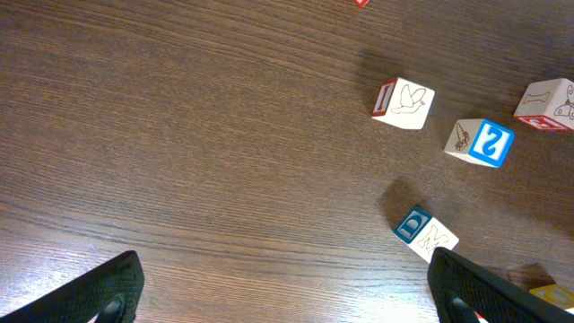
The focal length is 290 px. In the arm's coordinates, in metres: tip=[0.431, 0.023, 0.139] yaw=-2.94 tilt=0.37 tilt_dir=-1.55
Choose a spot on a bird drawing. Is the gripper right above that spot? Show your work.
Bird drawing: pixel (411, 99)
Going straight down, the gripper lands at: (273, 187)
Gap right in the picture ≈ 0.099 m
Gap up in the picture ≈ 0.071 m
Picture right, in the arm's axes = (cos(yaw), sin(yaw)) = (cos(-2.94), sin(-2.94)) = (-0.980, -0.200)
Picture up, in the arm's axes = (-sin(yaw), cos(yaw)) = (0.200, -0.980)
Move = gap right · picture right + gap up · picture up = 0.099 · (-0.980, -0.200) + 0.071 · (0.200, -0.980) = (-0.083, -0.089) m
Goal = tip + move = (0.431, 0.023) + (-0.083, -0.089) = (0.348, -0.066) m
Distance to move = √((-0.083)² + (-0.089)²) = 0.122 m
Lined up (within 0.02 m)? 0.122 ≥ 0.02, so no
